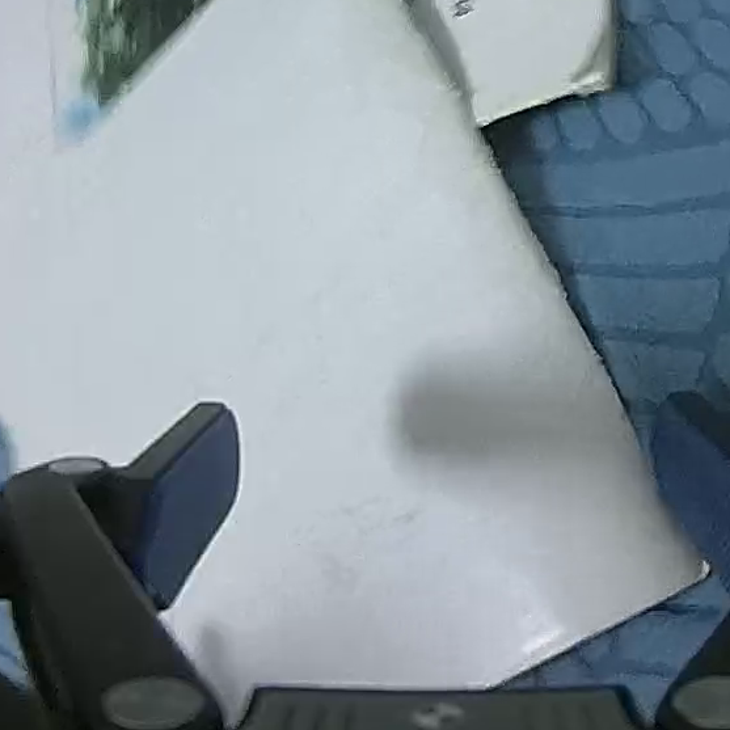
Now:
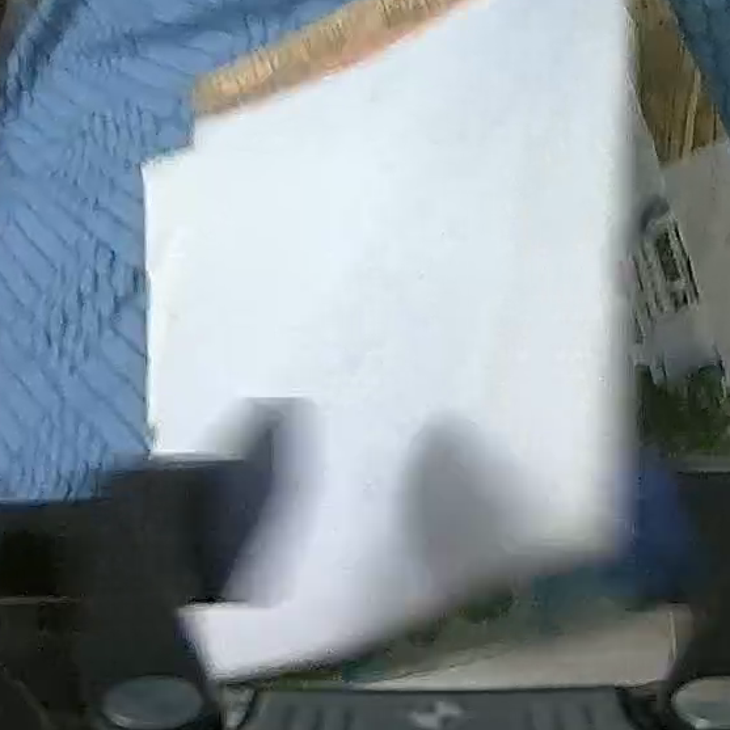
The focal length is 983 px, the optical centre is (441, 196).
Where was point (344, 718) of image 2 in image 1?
on the gripper
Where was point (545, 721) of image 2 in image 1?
on the gripper
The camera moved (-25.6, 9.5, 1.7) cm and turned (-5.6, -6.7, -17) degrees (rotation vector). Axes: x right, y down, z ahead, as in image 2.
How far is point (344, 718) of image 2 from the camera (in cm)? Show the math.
Match in image 1: it moves with the camera, so can't triangulate
Estimated depth: about 5.6 cm
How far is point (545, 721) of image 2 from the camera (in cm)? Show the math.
Match in image 1: it moves with the camera, so can't triangulate
Estimated depth: about 5.6 cm
